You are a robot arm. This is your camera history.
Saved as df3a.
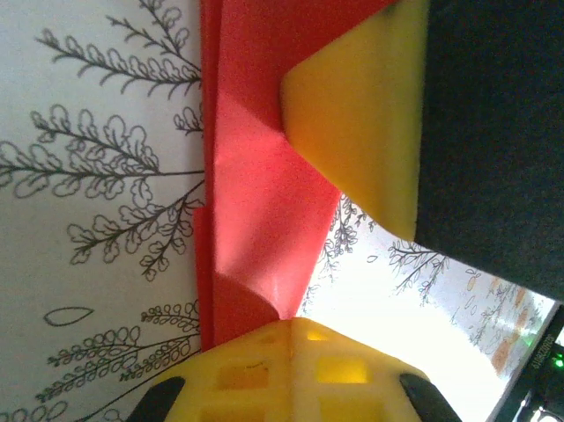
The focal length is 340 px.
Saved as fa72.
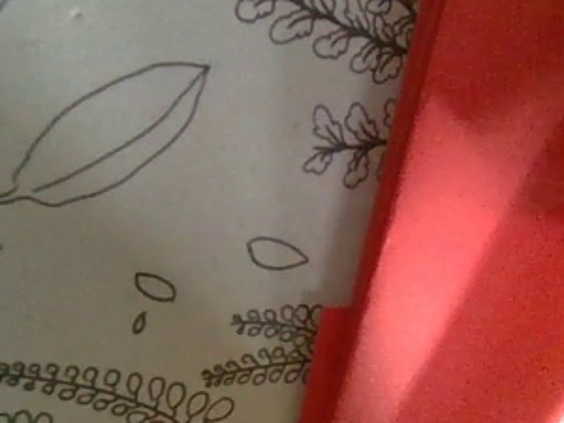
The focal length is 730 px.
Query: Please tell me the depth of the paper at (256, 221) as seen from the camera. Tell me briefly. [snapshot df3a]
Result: About 80 mm.
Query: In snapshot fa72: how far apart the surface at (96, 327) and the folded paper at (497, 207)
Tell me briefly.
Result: ~47 mm
